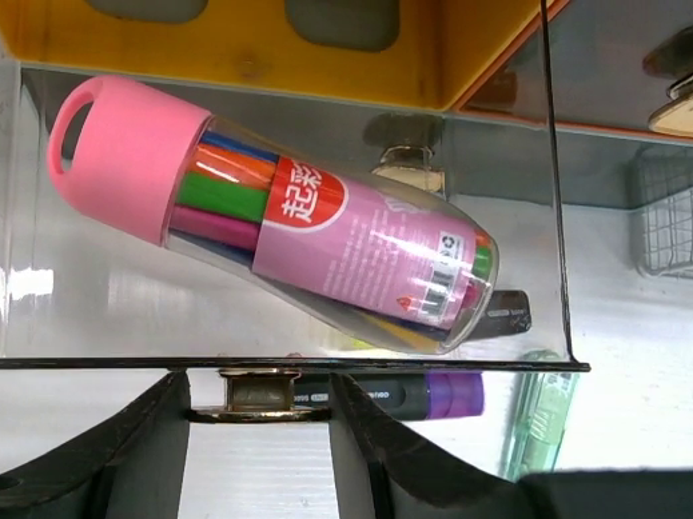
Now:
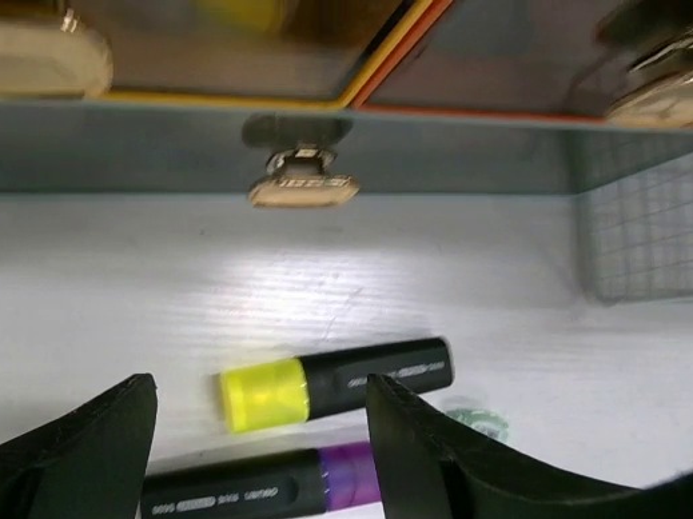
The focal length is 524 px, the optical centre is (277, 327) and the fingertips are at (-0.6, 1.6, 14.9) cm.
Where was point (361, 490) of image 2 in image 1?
[454, 405]
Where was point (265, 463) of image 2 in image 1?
[382, 373]
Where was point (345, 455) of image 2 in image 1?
[446, 379]
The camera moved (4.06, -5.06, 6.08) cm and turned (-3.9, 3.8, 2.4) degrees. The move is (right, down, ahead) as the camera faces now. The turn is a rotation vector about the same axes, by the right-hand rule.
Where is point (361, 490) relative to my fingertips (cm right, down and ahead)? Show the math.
Match in image 1: (454, 405)
Lens distortion: small
Corrected for the turn = (454, 405) rotated by (3.9, -3.8, -2.4) degrees = (417, 361)
Shift in y = 361 - 490 = -129 px
Pixels from centre = 361 - 327 = 34 px
Depth = (focal length * move down - pixels from centre * move ahead) / shift = (524 * (-5.06) - 34 * 6.08) / (-129) = (-2651.44 - 206.72) / (-129) = -2858.16 / (-129) = 22.2 cm
Right of the camera = (x - centre x) * depth / focal length = (361 - 277) * 22.2 / 524 = 3.6 cm
Down from the camera = (y - centre y) * depth / focal length = (490 - 327) * 22.2 / 524 = 6.9 cm
Offset = (right, down, depth) - fingertips = (3.6, 6.9, 22.2) - (-0.6, 1.6, 14.9) = (4.2, 5.3, 7.3) cm
Between the fingers? no
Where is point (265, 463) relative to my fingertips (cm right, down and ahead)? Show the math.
Match in image 1: (382, 373)
Lens distortion: small
Corrected for the turn = (382, 373) rotated by (3.9, -3.8, -2.4) degrees = (347, 333)
Shift in y = 333 - 463 = -130 px
Pixels from centre = 333 - 327 = 6 px
Depth = (focal length * move down - pixels from centre * move ahead) / shift = (524 * (-5.06) - 6 * 6.08) / (-130) = (-2651.44 - 36.48) / (-130) = -2687.92 / (-130) = 20.7 cm
Right of the camera = (x - centre x) * depth / focal length = (265 - 277) * 20.7 / 524 = -0.5 cm
Down from the camera = (y - centre y) * depth / focal length = (463 - 327) * 20.7 / 524 = 5.4 cm
Offset = (right, down, depth) - fingertips = (-0.5, 5.4, 20.7) - (-0.6, 1.6, 14.9) = (0.1, 3.8, 5.8) cm
Between the fingers? no
